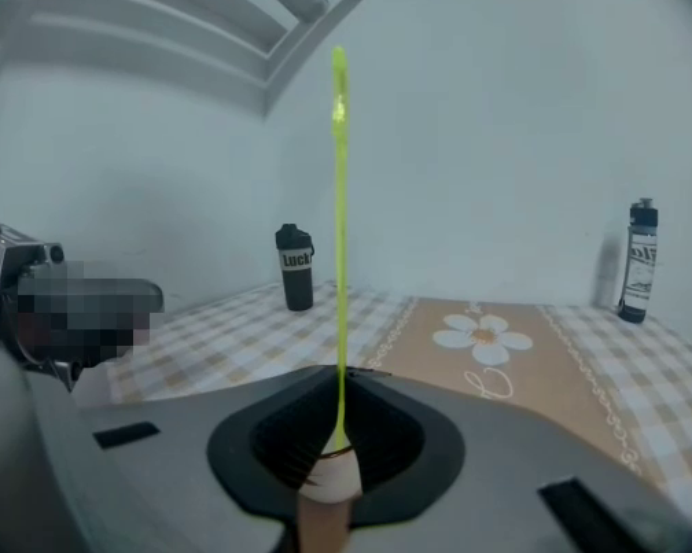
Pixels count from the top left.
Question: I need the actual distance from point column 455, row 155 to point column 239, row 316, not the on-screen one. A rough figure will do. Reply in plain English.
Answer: approx 68 cm

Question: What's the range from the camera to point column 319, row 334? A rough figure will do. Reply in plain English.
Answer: That's 40 cm.

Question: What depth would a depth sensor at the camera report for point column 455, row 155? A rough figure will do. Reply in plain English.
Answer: That's 44 cm.

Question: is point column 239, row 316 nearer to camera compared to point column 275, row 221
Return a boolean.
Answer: true

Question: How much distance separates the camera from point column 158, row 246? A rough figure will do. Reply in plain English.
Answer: About 45 cm from the camera.

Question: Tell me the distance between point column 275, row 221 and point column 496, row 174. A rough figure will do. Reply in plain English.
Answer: Best guess: 74 cm.

